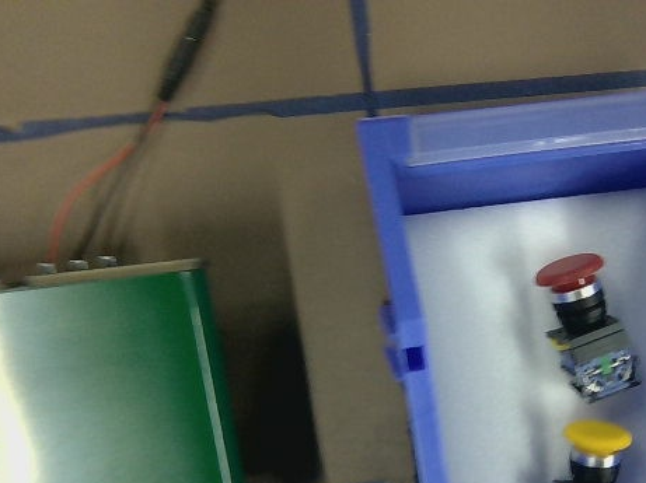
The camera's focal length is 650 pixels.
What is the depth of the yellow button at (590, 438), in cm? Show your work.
Actual size ≈ 3.9 cm
Edges: (566, 438), (631, 438)
Size in pixels = 631 - 566 = 65 px
Distance from the camera = focal length * actual size / size in pixels = 650 * 3.9 / 65 = 39.0 cm
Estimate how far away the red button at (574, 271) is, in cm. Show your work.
Actual size ≈ 4.0 cm
Edges: (538, 284), (603, 262)
Size in pixels = sqrt((603 - 538)^2 + (284 - 262)^2) = 69 px
Distance from the camera = focal length * actual size / size in pixels = 650 * 4.0 / 69 = 37.7 cm
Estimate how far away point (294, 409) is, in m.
0.42
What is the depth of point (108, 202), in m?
0.39
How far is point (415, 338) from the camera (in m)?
0.29
